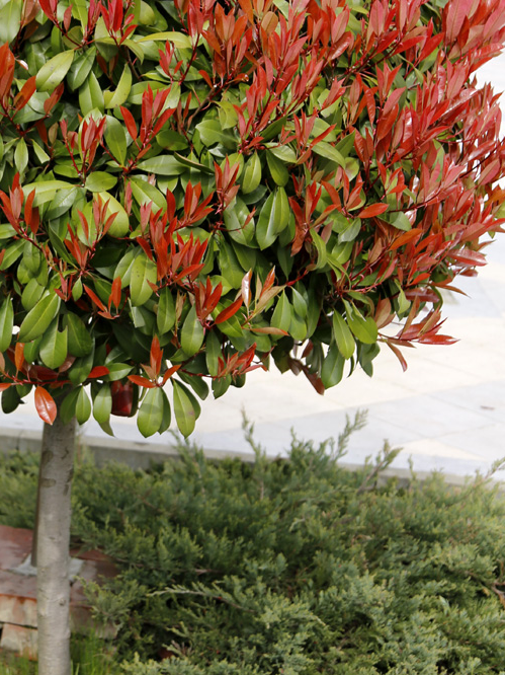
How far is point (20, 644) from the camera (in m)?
3.391
